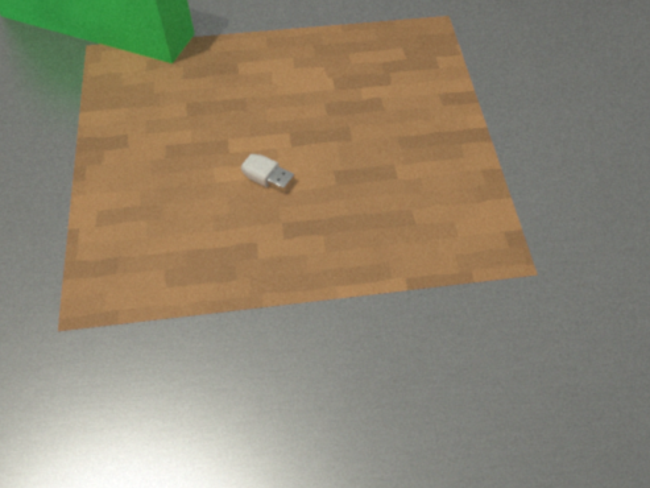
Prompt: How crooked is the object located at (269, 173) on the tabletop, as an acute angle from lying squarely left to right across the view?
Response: 31°

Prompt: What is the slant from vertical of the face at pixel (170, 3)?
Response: 0°

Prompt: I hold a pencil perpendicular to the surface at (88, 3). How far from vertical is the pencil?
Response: 90°

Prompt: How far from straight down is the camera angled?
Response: 34°

